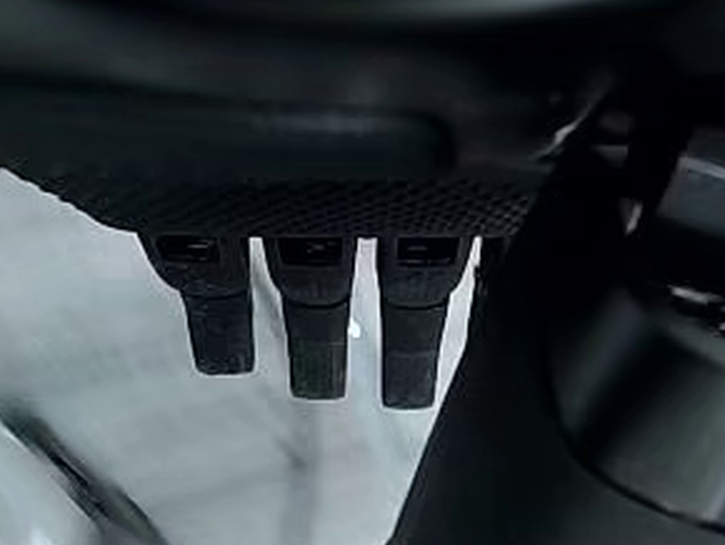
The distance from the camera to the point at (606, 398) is 0.05 m.
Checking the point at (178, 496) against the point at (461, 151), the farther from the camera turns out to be the point at (178, 496).
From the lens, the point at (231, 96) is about 0.06 m away.
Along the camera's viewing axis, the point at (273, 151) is 0.06 m out.
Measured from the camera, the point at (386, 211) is 0.08 m away.
